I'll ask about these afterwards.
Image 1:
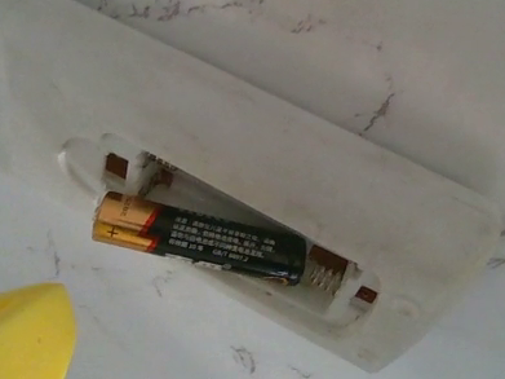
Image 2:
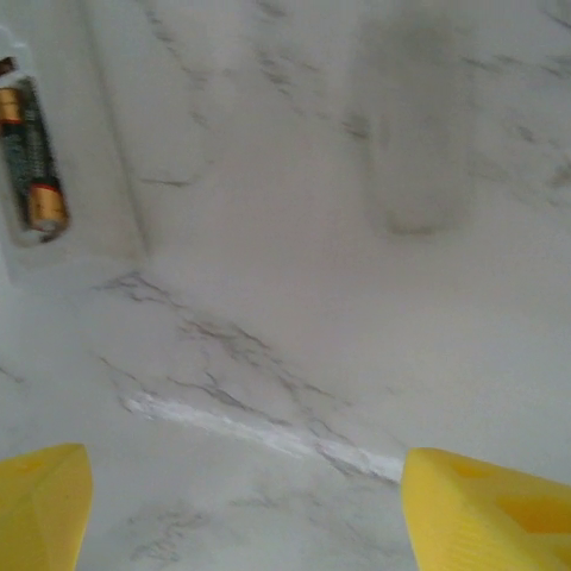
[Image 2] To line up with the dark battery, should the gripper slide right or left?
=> left
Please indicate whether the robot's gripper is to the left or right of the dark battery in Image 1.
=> right
